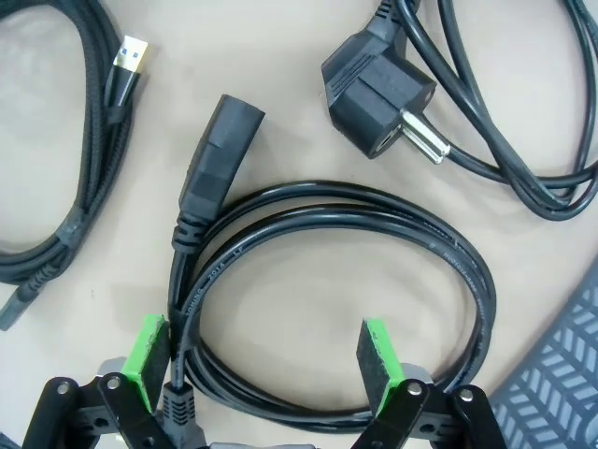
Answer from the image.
Q: In this picture, how far from the camera is the beige table seen at x=308, y=300? In m, please.
A: 0.156 m
Q: Is the distance from the camera to the spot at x=287, y=311 greater than the distance to the spot at x=137, y=178? Reply YES or NO.
A: YES
Q: For this image, is the spot at x=37, y=116 less than 0.2 m away from the camera? Reply YES or NO.
A: YES
Q: closer one? the spot at x=206, y=247 / the spot at x=369, y=415
A: the spot at x=206, y=247
Q: Tell me how far into the scene the spot at x=78, y=119 sits, measured from the camera. In m, please.
A: 0.125 m
Q: Has the spot at x=220, y=381 got more than 0.083 m of space between it and the camera? Reply YES or NO.
A: YES
